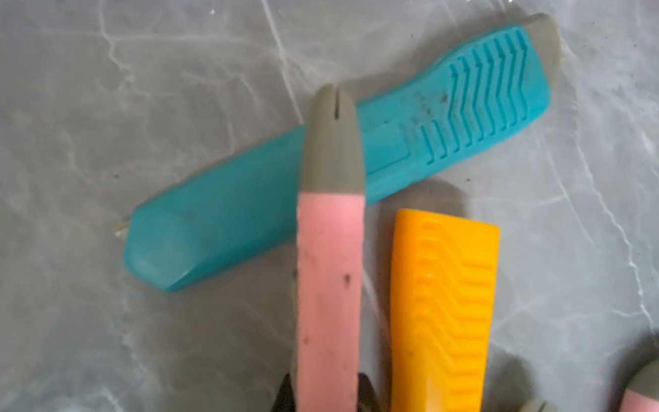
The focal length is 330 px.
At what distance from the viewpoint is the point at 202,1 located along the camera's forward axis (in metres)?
0.099

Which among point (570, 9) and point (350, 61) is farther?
point (570, 9)

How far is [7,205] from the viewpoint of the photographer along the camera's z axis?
0.270 ft

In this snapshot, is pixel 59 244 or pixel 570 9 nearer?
pixel 59 244

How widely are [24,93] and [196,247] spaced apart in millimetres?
58

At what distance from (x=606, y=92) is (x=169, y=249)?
18.3 cm

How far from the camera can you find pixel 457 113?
0.106 metres

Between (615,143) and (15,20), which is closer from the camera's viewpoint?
(15,20)

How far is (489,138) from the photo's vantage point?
110 millimetres

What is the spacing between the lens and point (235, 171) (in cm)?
9.0

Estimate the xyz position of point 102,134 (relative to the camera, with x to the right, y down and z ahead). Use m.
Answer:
(-0.062, -0.018, 0.089)

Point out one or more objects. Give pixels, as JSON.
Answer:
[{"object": "pink art knife", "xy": [331, 299]}]

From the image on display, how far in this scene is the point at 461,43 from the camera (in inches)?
4.65

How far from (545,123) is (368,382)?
0.118 metres

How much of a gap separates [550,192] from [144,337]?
0.151 m

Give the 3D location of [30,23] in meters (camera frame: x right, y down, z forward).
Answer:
(-0.078, -0.045, 0.086)

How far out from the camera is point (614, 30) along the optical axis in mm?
153

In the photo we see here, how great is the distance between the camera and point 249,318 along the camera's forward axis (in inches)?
3.86
